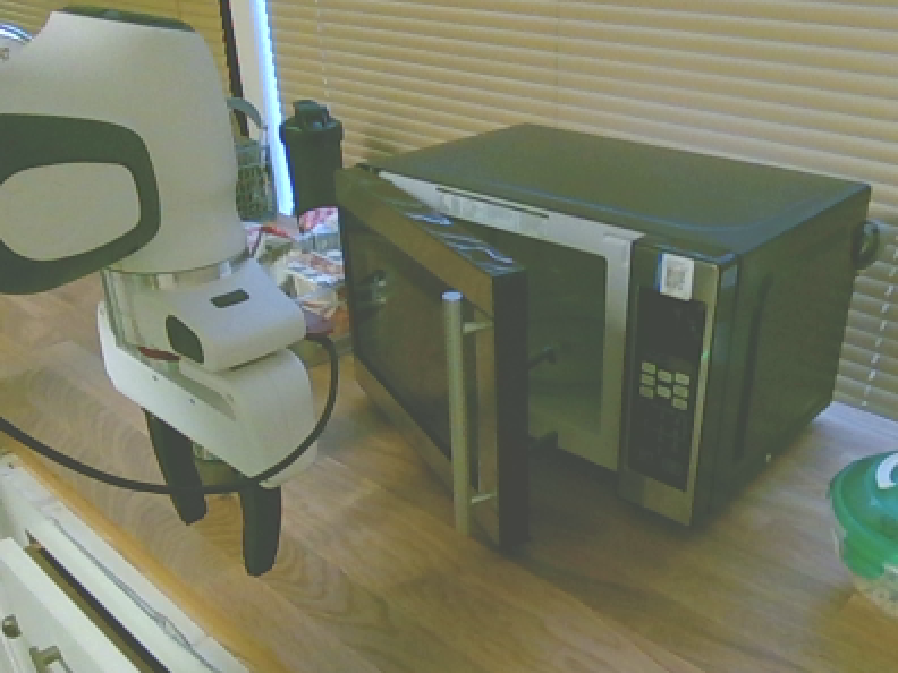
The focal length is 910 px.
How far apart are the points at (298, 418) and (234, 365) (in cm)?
4.9
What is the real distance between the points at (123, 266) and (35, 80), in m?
0.110
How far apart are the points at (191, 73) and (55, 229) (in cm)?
11.1
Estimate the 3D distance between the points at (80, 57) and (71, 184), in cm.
6.6
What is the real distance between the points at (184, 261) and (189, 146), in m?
0.063
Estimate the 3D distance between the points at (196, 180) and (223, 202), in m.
0.025
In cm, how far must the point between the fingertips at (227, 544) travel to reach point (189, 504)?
4.4
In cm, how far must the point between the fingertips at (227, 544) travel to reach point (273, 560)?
4.9
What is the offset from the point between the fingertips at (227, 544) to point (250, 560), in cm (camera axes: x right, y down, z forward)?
3.0, 0.5, -4.4
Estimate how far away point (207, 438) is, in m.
0.562
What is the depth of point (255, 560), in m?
0.605
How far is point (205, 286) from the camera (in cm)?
51.5
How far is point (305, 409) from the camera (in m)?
0.531
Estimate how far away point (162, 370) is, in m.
0.578
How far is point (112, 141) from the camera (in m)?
0.438
